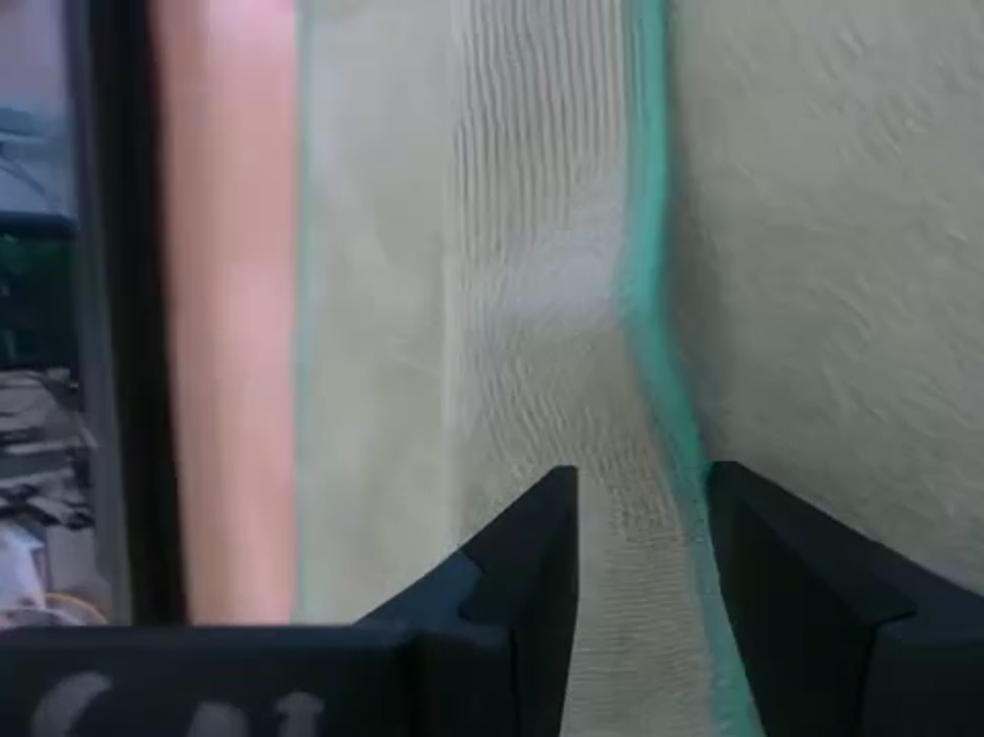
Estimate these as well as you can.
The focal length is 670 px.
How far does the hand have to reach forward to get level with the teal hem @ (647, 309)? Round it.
2 cm

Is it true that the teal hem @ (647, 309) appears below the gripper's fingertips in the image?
No

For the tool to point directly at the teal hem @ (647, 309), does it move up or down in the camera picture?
Up

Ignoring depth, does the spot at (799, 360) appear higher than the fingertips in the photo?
Yes

